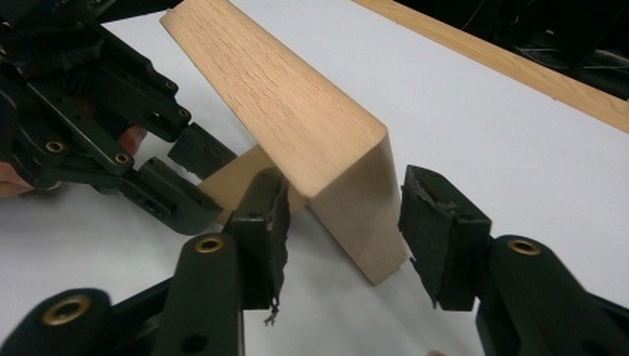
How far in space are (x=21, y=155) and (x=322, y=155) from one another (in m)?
0.118

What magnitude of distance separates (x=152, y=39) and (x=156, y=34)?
0.037 feet

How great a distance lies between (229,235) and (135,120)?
0.138m

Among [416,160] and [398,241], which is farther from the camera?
[416,160]

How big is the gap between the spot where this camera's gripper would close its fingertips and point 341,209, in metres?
0.021

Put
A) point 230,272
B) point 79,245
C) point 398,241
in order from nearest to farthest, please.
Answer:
point 230,272 < point 398,241 < point 79,245

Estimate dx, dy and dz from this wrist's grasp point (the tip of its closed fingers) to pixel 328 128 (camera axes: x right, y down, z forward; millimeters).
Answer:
(-5, -20, -28)

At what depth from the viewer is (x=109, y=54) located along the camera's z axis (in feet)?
0.562

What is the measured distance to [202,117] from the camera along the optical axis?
273 millimetres

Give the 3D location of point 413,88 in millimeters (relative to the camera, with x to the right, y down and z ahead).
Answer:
(95, -86, 309)

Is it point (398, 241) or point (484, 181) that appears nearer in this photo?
point (398, 241)

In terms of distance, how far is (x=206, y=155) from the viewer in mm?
177

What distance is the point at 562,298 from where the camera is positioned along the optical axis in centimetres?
5.4

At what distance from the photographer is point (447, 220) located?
7.4cm

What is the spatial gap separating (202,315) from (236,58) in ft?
0.287

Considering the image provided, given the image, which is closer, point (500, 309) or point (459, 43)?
point (500, 309)

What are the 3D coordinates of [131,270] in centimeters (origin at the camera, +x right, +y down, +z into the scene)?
(-10.3, 5.3, 18.1)

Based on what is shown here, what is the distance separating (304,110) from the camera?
0.296 feet

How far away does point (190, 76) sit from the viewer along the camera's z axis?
1.034 feet

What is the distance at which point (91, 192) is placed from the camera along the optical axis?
0.217 meters

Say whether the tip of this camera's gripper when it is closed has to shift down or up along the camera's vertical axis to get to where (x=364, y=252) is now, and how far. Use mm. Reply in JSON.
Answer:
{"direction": "down", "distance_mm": 23}

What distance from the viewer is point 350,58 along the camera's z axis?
0.344 m

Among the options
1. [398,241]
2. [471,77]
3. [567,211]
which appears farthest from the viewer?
[471,77]

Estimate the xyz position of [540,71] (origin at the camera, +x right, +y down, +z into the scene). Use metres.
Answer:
(0.265, -0.124, 0.374)

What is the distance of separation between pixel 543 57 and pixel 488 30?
0.457 meters

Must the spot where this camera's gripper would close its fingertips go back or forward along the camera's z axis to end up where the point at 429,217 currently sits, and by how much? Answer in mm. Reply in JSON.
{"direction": "back", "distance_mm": 30}

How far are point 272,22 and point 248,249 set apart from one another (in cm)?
38.9
